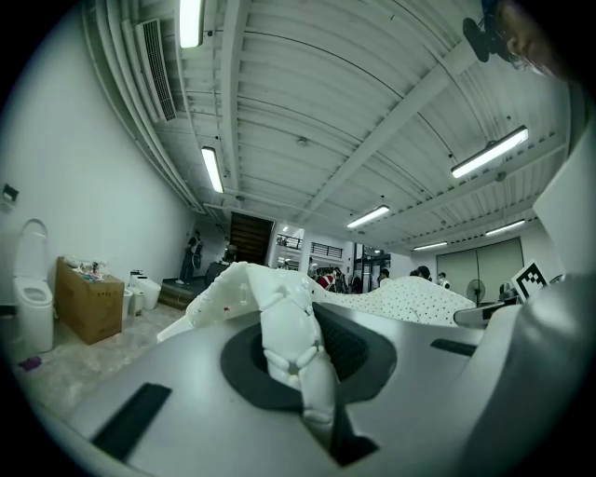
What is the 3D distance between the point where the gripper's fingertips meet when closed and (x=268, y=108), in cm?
191.2

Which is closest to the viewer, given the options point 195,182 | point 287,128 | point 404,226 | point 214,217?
point 287,128

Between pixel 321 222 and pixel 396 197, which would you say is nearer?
pixel 396 197

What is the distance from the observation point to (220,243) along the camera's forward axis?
177.14 inches

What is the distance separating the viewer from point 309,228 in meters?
4.055

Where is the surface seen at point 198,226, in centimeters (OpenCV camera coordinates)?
(-333.6, -33.8, 404.2)

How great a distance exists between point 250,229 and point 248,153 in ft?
8.530

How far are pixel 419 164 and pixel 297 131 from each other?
1759 millimetres

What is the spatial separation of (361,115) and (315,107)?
507 mm

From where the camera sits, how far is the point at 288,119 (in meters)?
1.368

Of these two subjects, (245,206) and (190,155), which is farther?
(245,206)

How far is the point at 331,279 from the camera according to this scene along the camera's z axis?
3.251m

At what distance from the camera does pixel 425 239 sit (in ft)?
12.368

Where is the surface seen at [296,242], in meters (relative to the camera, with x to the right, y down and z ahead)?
(-0.132, 0.182, 4.603)

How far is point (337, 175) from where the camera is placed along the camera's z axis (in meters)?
2.067

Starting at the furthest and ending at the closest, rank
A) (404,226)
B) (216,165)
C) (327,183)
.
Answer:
(404,226) > (327,183) > (216,165)

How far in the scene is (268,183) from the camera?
2664 mm

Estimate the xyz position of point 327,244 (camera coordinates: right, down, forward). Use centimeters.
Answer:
(103.0, 28.7, 537.8)

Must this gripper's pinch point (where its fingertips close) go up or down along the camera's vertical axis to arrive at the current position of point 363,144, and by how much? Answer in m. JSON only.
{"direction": "up", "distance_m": 1.199}

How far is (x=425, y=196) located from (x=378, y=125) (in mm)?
1772

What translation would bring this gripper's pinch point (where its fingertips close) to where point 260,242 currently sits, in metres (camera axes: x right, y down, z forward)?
(-1.279, 0.122, 4.237)

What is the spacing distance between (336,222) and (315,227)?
0.653 m

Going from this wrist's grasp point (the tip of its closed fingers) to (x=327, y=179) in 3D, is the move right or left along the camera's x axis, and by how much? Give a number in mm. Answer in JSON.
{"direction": "right", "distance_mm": 454}

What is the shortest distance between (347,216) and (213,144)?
3.211 meters

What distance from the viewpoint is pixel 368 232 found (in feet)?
13.773

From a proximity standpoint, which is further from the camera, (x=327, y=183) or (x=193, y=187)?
(x=193, y=187)

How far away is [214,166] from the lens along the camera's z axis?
1.763m
